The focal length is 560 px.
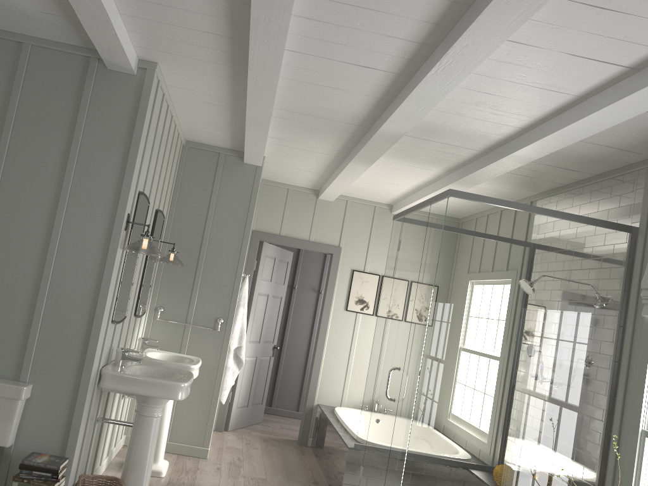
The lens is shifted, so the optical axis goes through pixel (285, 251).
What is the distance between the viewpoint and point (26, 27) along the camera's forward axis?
126 inches

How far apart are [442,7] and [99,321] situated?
243 cm

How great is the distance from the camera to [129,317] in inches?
162

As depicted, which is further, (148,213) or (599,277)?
(148,213)

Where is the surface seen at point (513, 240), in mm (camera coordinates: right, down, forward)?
(1396, -71, 3413)

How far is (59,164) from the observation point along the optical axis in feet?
10.9

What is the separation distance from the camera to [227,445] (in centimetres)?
551

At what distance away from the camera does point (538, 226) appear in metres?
3.43

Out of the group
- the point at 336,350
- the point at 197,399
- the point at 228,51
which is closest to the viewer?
the point at 228,51

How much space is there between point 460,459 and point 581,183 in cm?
223

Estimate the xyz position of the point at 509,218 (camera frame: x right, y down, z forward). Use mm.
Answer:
(1371, -203, 3419)

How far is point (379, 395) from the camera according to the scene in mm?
4048

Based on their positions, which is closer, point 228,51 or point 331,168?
point 228,51

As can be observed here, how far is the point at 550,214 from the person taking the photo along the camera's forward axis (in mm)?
3426

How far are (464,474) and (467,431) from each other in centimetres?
25

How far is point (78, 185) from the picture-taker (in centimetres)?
331

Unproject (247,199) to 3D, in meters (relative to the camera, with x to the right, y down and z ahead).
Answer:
(-0.35, -0.49, 5.16)

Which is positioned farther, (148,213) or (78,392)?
(148,213)

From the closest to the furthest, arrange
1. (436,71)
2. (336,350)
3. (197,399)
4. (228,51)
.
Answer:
(436,71) → (228,51) → (197,399) → (336,350)

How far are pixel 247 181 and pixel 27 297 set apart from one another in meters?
2.43

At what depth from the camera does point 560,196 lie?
173 inches

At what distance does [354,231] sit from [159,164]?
275cm

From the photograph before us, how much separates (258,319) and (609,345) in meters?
3.72
